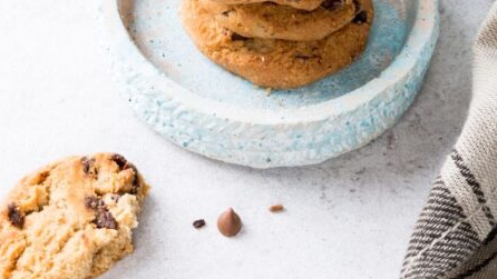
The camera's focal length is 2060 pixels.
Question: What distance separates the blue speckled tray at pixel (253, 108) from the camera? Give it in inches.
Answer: The blue speckled tray at pixel (253, 108) is at a depth of 25.2 in.

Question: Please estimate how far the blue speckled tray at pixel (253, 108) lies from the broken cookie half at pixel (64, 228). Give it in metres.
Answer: The real-world distance between the blue speckled tray at pixel (253, 108) and the broken cookie half at pixel (64, 228) is approximately 0.070 m.

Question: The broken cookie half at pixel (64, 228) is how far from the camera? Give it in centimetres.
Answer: From the viewpoint of this photo, the broken cookie half at pixel (64, 228) is 62.5 cm away.

